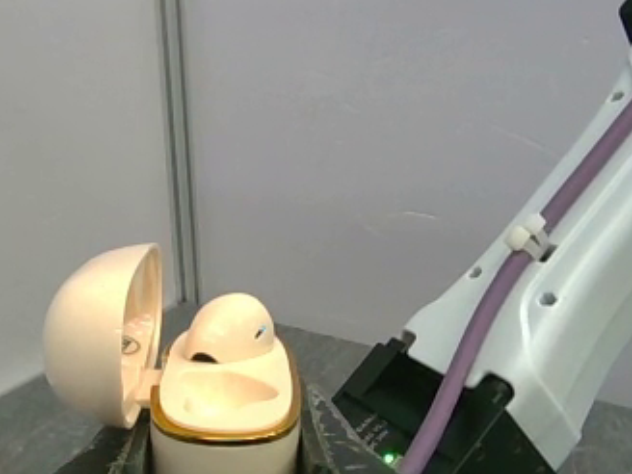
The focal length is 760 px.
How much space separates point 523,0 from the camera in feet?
2.685

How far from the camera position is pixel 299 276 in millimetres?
1042

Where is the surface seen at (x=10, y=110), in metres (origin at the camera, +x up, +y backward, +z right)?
(0.144, -0.840, -0.347)

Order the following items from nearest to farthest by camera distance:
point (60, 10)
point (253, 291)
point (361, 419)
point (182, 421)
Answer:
point (182, 421)
point (361, 419)
point (60, 10)
point (253, 291)

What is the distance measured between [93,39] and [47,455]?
1.679ft

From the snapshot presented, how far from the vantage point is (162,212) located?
1.092m

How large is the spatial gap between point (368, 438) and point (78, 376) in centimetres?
18.4

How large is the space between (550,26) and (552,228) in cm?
57.9

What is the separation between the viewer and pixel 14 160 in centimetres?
85.3

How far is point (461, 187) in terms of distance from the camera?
896mm

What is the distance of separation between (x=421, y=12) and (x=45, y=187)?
1.575 ft

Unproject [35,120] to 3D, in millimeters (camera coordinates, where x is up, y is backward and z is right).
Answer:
(137, -874, -330)

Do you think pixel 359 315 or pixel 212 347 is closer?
pixel 212 347

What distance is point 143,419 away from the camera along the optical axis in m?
0.118

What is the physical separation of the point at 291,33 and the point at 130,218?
1.073 ft

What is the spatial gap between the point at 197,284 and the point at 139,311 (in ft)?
3.387

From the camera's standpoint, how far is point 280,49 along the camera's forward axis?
3.199 ft

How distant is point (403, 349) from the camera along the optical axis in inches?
11.37

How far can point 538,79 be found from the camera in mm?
828

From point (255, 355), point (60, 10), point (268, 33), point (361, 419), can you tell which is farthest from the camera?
point (268, 33)

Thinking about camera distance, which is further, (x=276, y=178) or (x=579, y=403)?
(x=276, y=178)

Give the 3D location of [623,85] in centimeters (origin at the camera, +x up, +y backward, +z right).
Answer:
(6.0, -32.2, 12.2)

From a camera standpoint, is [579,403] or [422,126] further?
[422,126]
